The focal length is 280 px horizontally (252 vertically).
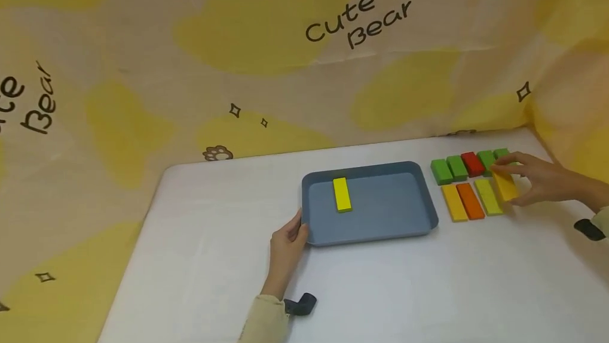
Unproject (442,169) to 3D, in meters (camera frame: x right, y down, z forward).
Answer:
(0.312, -0.004, 0.605)

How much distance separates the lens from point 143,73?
1.807 ft

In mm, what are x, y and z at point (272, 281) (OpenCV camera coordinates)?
(-54, 208, 498)

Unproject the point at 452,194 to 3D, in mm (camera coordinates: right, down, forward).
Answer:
(320, 56, 581)

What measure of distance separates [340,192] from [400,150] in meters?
0.20

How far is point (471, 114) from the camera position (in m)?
0.59

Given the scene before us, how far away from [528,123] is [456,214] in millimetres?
311

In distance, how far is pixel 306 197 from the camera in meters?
0.66

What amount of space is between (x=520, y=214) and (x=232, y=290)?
607mm

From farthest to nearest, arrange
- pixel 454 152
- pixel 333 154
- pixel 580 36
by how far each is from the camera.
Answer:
pixel 333 154, pixel 454 152, pixel 580 36

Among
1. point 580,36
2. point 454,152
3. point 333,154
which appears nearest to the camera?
point 580,36

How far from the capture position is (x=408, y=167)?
65.2 centimetres

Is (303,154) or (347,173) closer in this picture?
(347,173)

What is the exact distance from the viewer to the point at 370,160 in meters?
0.69

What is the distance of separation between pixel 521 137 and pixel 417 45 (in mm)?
375

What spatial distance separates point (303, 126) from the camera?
67.7 centimetres

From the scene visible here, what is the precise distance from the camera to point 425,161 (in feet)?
2.07

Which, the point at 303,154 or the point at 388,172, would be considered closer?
the point at 388,172

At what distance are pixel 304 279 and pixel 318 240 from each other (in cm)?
8.4

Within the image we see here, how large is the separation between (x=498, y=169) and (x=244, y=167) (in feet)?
1.94

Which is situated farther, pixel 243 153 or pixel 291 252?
pixel 243 153

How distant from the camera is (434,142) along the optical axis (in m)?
0.67

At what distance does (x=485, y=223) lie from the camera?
1.759 feet
